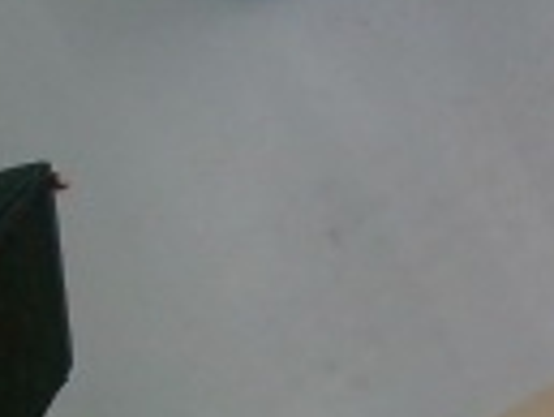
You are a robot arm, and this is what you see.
If I'm looking through this camera, how far away is point [367, 101]?
a. 10.3 inches
b. 17.2 inches

a. 10.3 inches

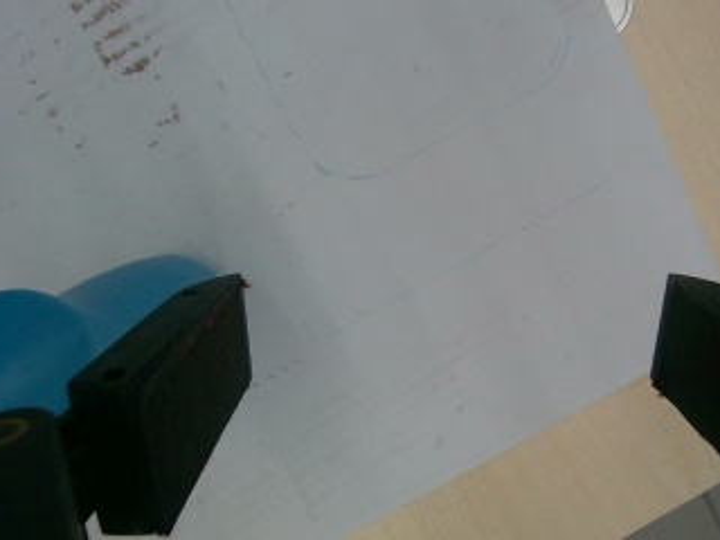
If I'm looking through this camera, how far away is point [300, 160]?
a. 22.4 inches
b. 6.0 inches
c. 11.6 inches
d. 3.1 inches

c. 11.6 inches

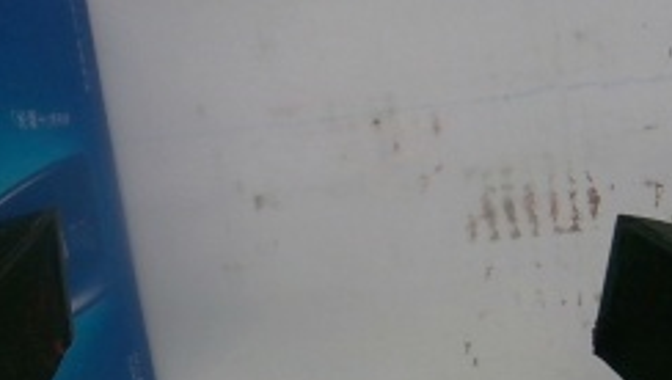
If I'm looking through this camera, how far away is point [538, 9]?
a. 8.5 inches
b. 12.6 inches
c. 27.7 inches
d. 18.7 inches

b. 12.6 inches

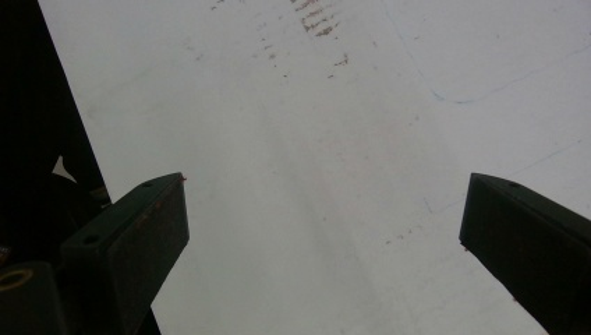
If I'm looking through this camera, how far away is point [410, 210]?
a. 5.9 inches
b. 3.4 inches
c. 10.2 inches

c. 10.2 inches

